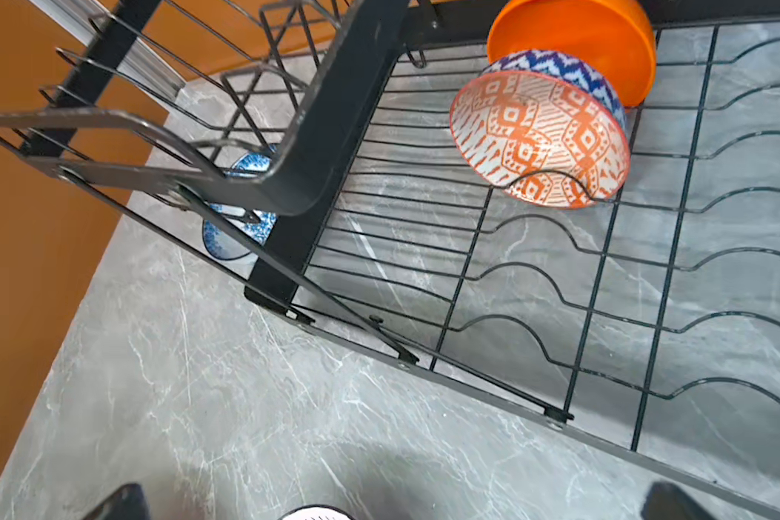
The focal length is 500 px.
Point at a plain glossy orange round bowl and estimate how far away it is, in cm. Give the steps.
Pixel: (577, 17)
Endpoints: (507, 5), (656, 56)
Size in pixels = √((656 - 507)² + (56 - 5)²) = 157 px
True size ≈ 9.8 cm
Distance from the camera = focal length × true size / size in pixels = 500 × 9.8 / 157 = 31.2 cm
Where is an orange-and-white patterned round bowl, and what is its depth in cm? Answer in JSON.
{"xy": [538, 137], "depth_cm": 36.9}
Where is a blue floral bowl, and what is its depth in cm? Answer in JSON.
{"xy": [547, 63], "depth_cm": 28.0}
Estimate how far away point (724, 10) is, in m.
0.336
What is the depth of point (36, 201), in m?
0.665
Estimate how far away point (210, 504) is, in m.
0.405
